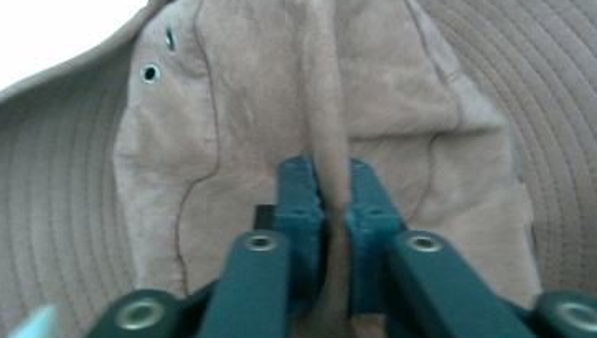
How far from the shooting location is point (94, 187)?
7.07 inches

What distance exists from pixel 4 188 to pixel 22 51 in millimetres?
103

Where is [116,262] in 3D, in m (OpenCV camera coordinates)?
(-0.095, 0.049, 0.186)

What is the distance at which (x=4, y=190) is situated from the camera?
16.2 centimetres

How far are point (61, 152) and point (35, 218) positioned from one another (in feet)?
0.111

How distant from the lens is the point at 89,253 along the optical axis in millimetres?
183

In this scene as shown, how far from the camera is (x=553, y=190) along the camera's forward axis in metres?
0.184

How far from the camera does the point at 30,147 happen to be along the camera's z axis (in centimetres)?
16.4

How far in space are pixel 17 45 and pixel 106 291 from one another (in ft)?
0.530

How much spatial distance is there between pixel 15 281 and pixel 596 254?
0.933ft

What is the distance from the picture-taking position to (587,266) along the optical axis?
0.182 metres

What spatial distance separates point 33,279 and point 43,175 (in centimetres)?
5.2

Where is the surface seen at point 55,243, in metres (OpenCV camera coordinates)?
(-0.121, 0.037, 0.175)

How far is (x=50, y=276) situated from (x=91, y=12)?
0.155 meters

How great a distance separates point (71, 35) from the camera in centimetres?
21.4

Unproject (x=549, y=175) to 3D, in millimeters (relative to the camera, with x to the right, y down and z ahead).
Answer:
(129, 3, 185)

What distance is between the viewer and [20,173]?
164 mm

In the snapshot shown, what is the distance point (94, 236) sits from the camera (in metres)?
0.183
